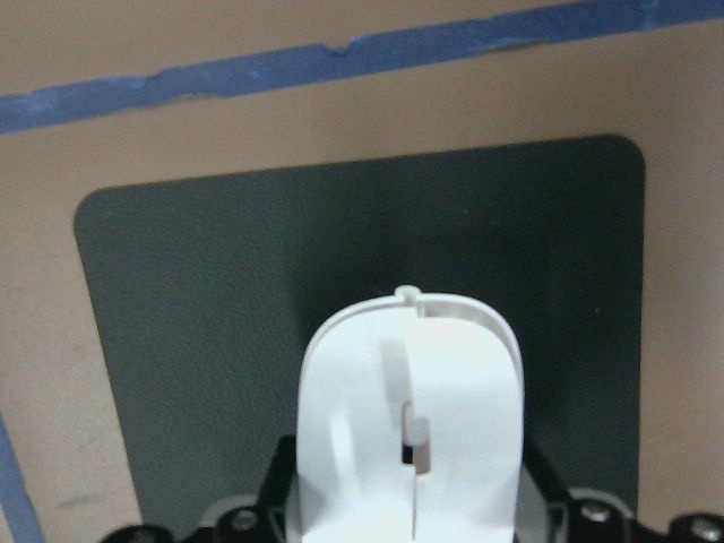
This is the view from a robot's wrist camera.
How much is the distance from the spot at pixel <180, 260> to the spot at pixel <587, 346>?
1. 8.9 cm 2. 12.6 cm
2.

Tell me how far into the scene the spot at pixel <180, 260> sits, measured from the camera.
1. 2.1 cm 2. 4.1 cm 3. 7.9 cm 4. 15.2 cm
4.

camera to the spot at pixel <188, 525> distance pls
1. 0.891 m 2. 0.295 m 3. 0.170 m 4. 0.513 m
3.

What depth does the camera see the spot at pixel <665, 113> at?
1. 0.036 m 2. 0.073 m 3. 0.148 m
3.

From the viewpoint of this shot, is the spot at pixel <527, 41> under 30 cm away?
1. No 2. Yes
2.

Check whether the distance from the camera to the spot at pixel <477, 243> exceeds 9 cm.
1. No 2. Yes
2.

